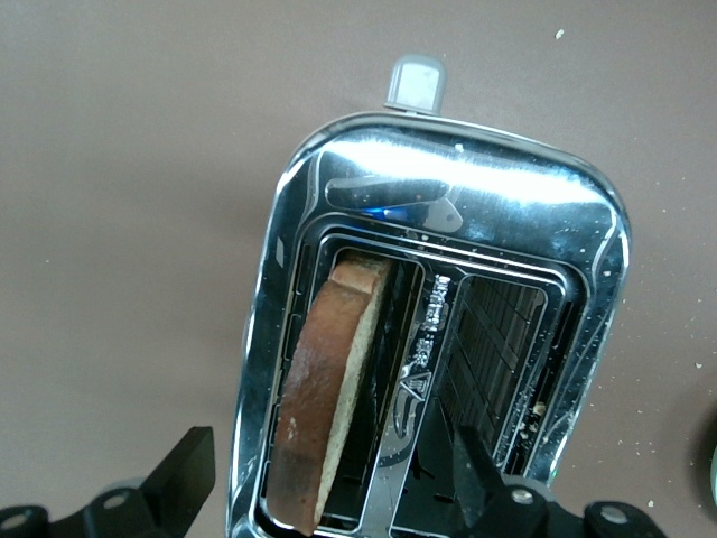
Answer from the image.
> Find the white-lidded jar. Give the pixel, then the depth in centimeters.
no white-lidded jar visible
